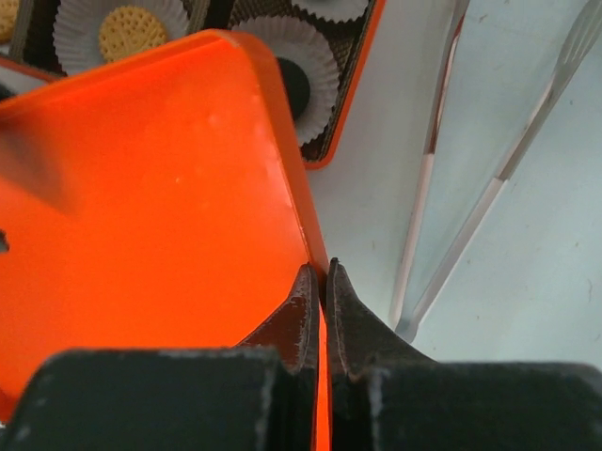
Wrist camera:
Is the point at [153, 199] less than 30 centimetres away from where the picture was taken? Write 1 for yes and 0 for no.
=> 1
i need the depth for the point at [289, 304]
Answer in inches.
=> ~4.0 inches
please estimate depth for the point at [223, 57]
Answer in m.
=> ~0.141 metres
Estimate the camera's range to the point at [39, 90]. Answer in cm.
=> ~17.0 centimetres
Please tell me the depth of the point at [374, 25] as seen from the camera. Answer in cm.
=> ~24.4 centimetres
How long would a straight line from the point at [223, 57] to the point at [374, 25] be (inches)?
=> ~5.5 inches
